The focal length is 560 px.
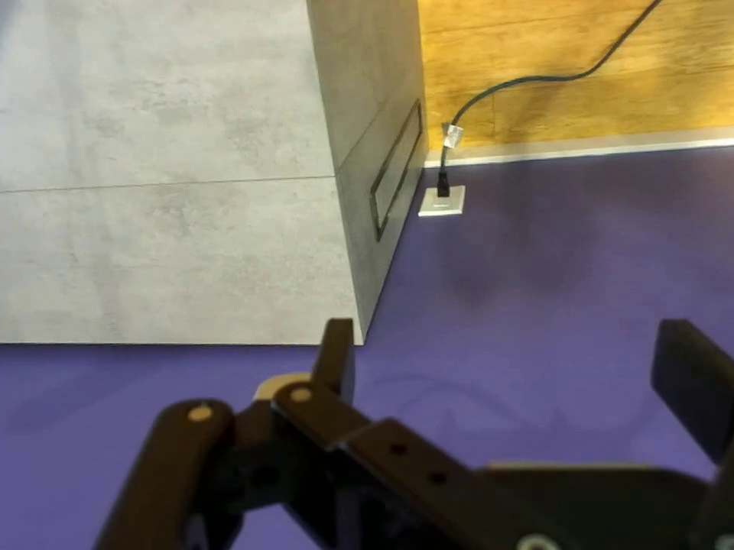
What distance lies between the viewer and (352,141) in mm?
651

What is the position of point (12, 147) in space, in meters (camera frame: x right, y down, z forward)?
(-0.383, -0.138, 0.635)

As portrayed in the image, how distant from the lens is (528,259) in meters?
0.844

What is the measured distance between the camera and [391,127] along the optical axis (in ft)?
2.924

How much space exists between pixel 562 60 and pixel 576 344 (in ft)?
2.545

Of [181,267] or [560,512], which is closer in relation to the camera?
[560,512]

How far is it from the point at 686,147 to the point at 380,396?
3.109 ft

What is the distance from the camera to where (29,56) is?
0.574 metres

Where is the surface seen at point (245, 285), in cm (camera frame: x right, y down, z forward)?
(-14.4, 1.2, 67.4)

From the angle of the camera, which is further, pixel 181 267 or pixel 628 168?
pixel 628 168

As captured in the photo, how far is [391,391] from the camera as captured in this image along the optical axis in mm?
632

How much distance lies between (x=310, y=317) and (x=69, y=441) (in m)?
0.290

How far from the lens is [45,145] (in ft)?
2.050

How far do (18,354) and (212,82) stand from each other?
50.7 centimetres

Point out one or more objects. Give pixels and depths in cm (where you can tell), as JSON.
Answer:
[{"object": "cable", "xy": [521, 80]}, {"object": "low outlet", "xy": [442, 204], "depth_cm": 106.3}]

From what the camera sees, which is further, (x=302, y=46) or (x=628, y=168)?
(x=628, y=168)

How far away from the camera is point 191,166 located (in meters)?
0.604

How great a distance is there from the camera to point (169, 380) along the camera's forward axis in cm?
69.5
